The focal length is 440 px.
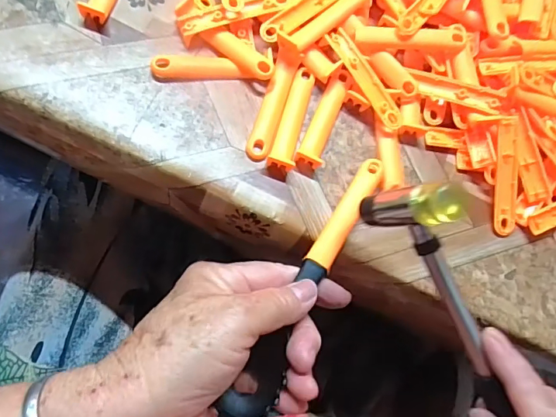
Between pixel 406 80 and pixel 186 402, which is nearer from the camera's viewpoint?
pixel 186 402

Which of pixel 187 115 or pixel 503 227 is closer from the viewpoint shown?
pixel 187 115

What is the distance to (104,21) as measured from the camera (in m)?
0.273

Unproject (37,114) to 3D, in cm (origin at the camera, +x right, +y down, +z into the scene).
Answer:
(-14.2, -5.6, 25.3)

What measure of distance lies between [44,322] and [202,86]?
235 mm

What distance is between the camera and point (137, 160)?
10.22 inches

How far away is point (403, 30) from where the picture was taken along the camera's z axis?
0.299 m

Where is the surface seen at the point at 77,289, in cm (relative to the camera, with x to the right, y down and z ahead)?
(-17.0, 6.8, 36.3)

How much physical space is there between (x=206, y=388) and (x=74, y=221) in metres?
0.244

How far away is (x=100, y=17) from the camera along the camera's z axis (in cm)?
27.0

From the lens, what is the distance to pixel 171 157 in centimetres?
26.2

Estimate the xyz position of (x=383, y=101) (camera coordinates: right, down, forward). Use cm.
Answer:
(6.7, -6.9, 29.2)

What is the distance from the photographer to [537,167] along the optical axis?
30.5cm

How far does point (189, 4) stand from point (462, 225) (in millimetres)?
228

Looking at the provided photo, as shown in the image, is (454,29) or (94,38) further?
(454,29)

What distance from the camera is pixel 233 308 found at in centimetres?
20.6

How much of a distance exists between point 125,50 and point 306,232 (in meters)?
0.161

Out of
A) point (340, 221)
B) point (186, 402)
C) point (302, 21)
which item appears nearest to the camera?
point (186, 402)

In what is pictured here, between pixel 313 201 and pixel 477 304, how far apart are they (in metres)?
0.118

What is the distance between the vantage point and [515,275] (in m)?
0.297

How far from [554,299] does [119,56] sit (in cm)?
31.6

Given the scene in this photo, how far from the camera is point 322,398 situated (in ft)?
1.388

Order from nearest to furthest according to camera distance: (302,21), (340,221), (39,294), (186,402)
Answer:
1. (186,402)
2. (340,221)
3. (302,21)
4. (39,294)
